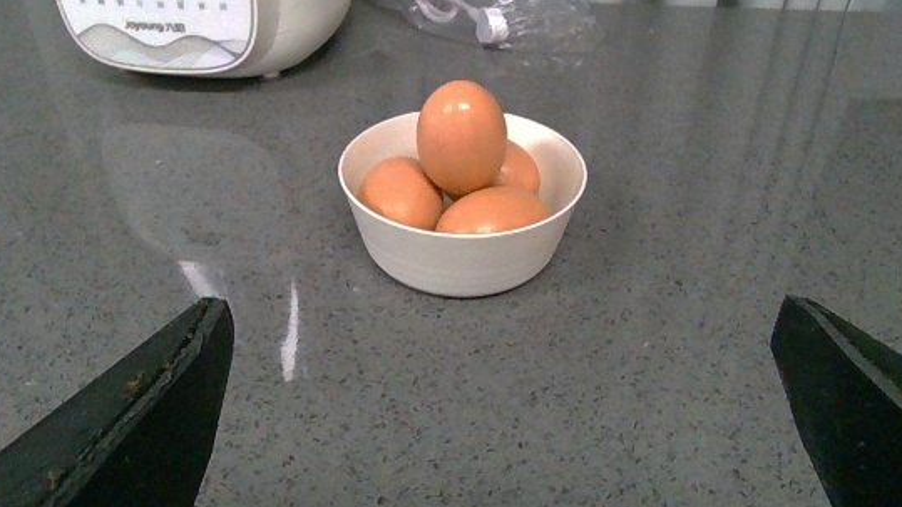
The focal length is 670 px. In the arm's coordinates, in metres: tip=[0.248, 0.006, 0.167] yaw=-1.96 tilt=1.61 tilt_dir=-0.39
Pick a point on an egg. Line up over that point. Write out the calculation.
Egg: at (461, 138)
Going straight down, the gripper lands: below the picture
Offset right in the picture ≈ 0.001 m
Offset up in the picture ≈ 0.195 m
Picture right, in the arm's axes = (cos(yaw), sin(yaw)) = (cos(-1.96), sin(-1.96)) = (-0.379, -0.925)
Picture up, in the arm's axes = (-sin(yaw), cos(yaw)) = (0.925, -0.379)
Move = offset right · picture right + offset up · picture up = 0.001 · (-0.379, -0.925) + 0.195 · (0.925, -0.379) = (0.180, -0.075) m
Target = tip + move = (0.248, 0.006) + (0.180, -0.075) = (0.428, -0.069) m
Length of the move = √(0.180² + (-0.075)²) = 0.195 m
Lined up before the move (within 0.02 m)? 0.195 ≥ 0.02, so no
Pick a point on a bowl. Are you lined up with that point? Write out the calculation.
Bowl: at (461, 258)
Going straight down, the gripper lands: below the picture
Offset right in the picture ≈ 0.000 m
Offset up in the picture ≈ 0.158 m
Picture right, in the arm's axes = (cos(yaw), sin(yaw)) = (cos(-1.96), sin(-1.96)) = (-0.379, -0.925)
Picture up, in the arm's axes = (-sin(yaw), cos(yaw)) = (0.925, -0.379)
Move = offset right · picture right + offset up · picture up = 0.000 · (-0.379, -0.925) + 0.158 · (0.925, -0.379) = (0.146, -0.060) m
Target = tip + move = (0.248, 0.006) + (0.146, -0.060) = (0.394, -0.054) m
Length of the move = √(0.146² + (-0.060)²) = 0.158 m
Lined up (within 0.02 m)? 0.158 ≥ 0.02, so no
